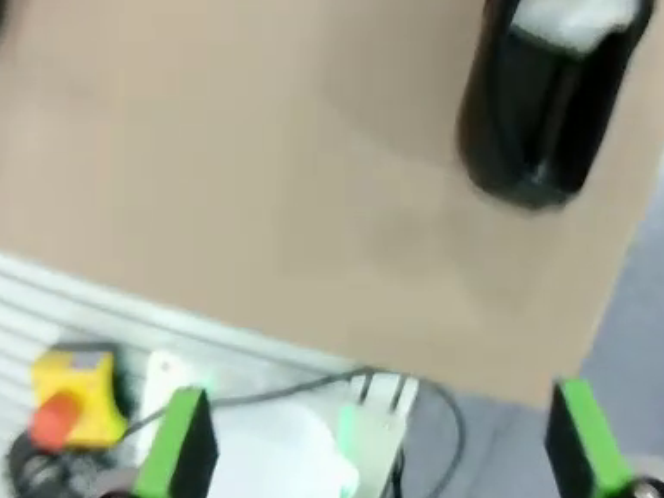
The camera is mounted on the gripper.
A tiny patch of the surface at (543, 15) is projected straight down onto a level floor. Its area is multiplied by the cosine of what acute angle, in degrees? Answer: 66°
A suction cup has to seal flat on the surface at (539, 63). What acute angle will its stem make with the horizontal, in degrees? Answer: 85°
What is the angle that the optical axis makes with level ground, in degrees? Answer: 70°
